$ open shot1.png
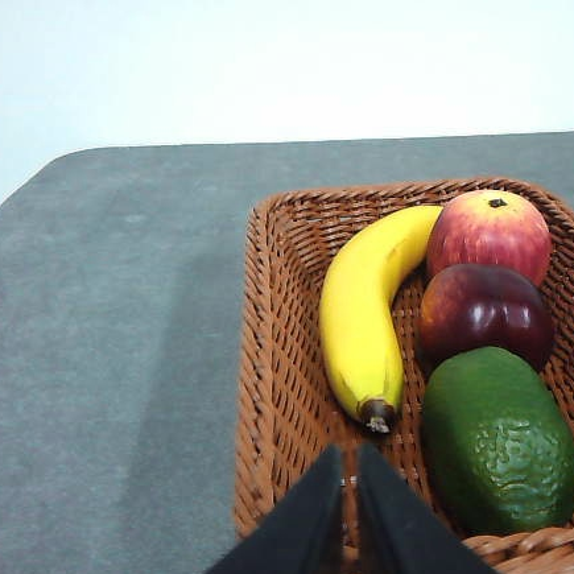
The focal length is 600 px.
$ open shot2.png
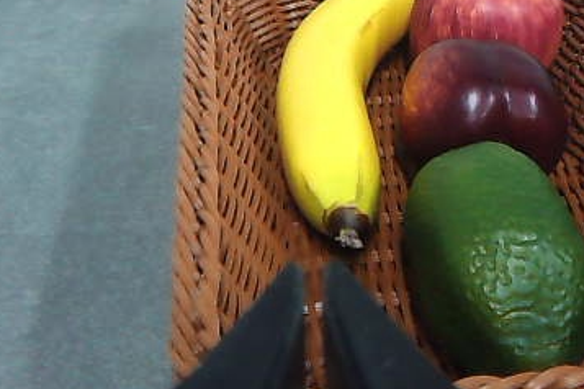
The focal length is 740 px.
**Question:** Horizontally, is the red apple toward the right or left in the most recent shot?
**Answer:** Right

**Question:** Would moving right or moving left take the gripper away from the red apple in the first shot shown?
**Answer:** Left

